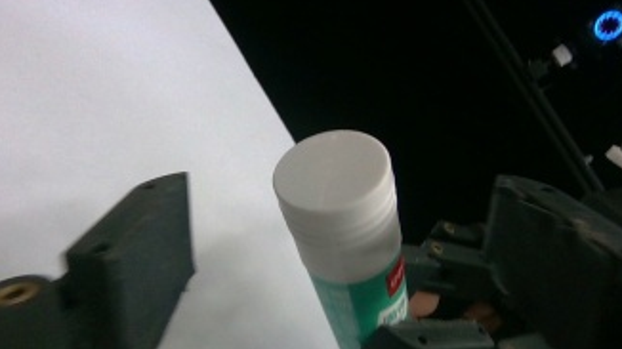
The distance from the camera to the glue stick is eighty-six millimetres.
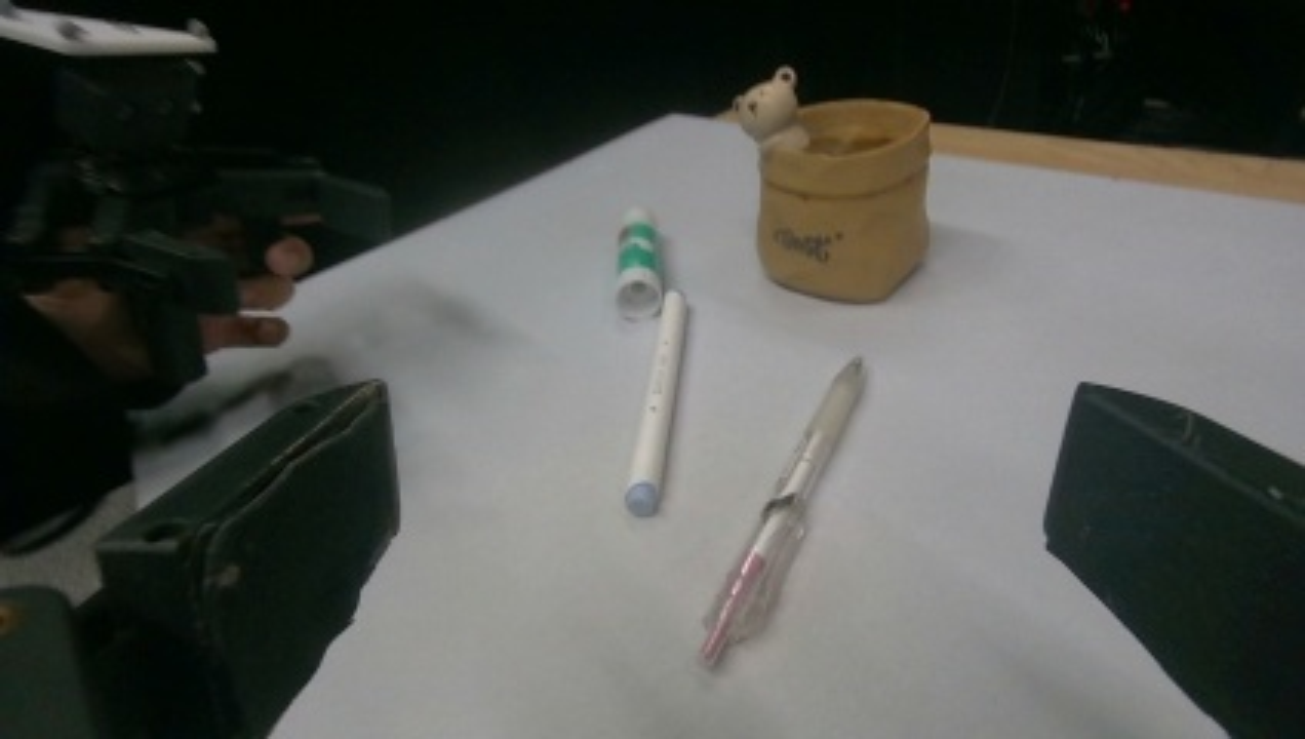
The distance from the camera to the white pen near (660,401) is two hundred eighty-three millimetres.
